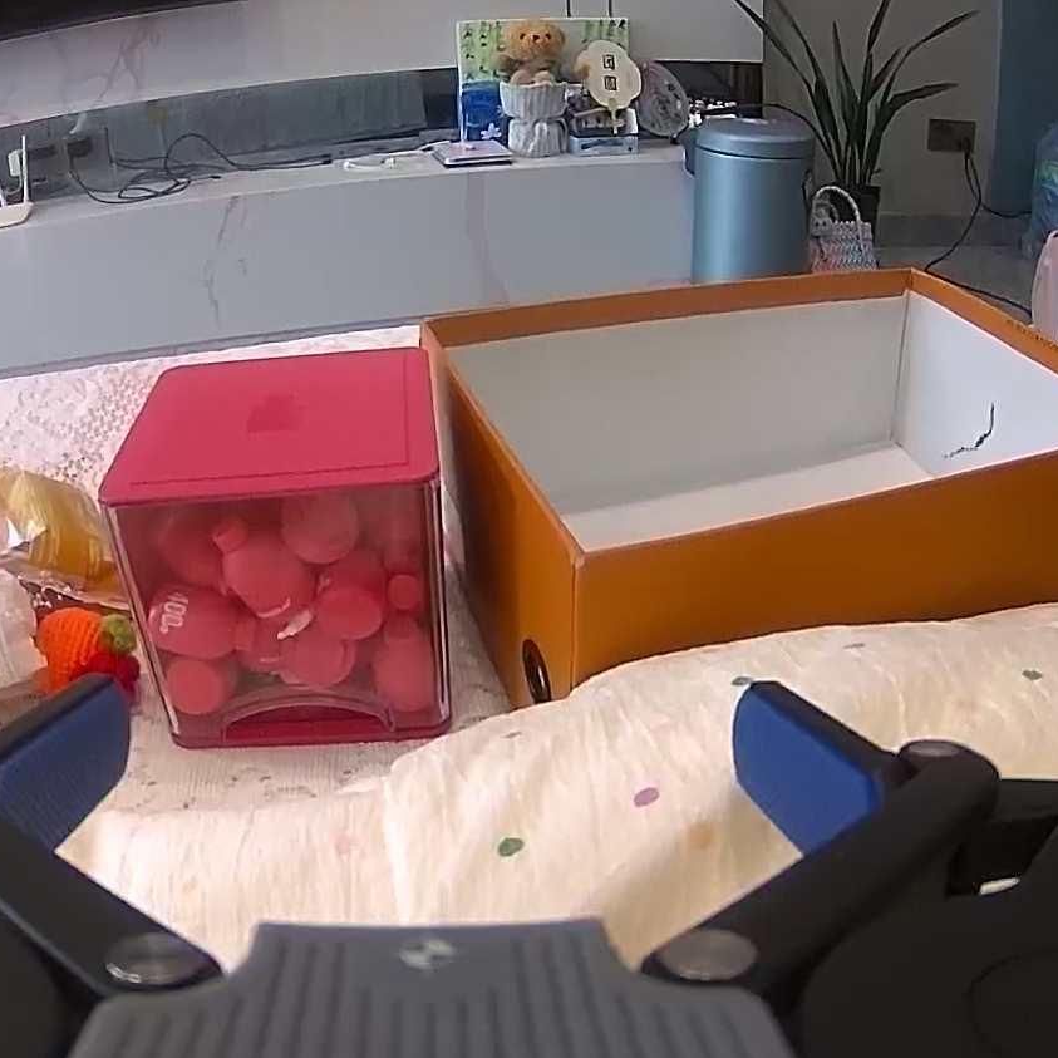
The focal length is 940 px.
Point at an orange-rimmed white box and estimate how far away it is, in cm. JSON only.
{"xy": [683, 463], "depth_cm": 48.1}
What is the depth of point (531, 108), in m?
1.84
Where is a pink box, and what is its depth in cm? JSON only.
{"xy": [271, 497], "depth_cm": 30.0}
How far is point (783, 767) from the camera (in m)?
0.11
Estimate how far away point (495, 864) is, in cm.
16.9
